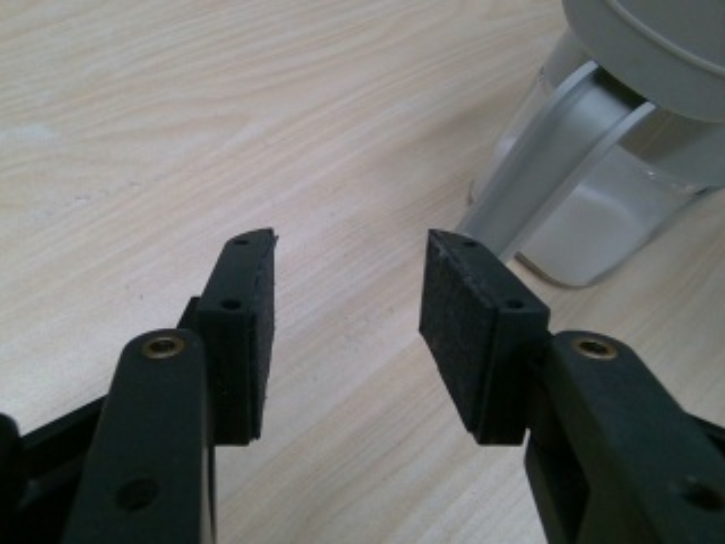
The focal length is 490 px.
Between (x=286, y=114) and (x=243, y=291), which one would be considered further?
(x=286, y=114)

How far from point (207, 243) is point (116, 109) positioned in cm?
8.5

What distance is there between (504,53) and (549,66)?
154mm

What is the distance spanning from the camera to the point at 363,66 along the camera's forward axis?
0.276 meters

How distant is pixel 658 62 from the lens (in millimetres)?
131

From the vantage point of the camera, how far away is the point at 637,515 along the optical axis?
0.052 metres

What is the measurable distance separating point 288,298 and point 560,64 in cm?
12.4

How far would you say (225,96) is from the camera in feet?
0.775

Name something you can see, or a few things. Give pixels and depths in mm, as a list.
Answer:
- container (610, 205): 178 mm

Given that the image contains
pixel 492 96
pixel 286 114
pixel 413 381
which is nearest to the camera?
pixel 413 381

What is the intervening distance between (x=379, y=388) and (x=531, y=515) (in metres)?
0.062

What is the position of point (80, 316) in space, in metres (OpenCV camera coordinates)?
(-0.097, 0.015, 0.160)

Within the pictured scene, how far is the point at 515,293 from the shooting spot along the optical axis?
8.6 centimetres

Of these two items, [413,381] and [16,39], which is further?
[16,39]

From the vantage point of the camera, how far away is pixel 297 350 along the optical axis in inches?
6.84

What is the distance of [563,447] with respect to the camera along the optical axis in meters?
0.074

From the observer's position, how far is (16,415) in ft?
0.453

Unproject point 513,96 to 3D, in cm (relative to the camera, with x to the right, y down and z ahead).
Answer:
(8.7, -10.2, 29.5)
